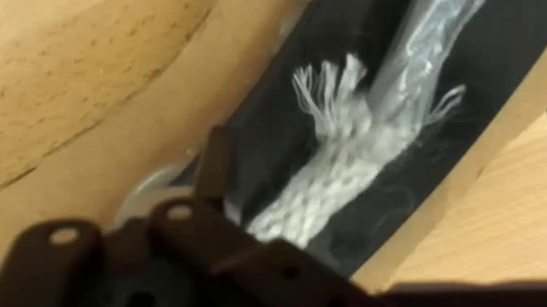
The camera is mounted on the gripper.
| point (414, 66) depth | 17.8 centimetres |
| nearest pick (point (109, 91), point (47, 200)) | Point (47, 200) |
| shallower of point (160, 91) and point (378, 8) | Point (378, 8) |
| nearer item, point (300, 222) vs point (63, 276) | Point (63, 276) |
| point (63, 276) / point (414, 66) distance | 11.9 centimetres |
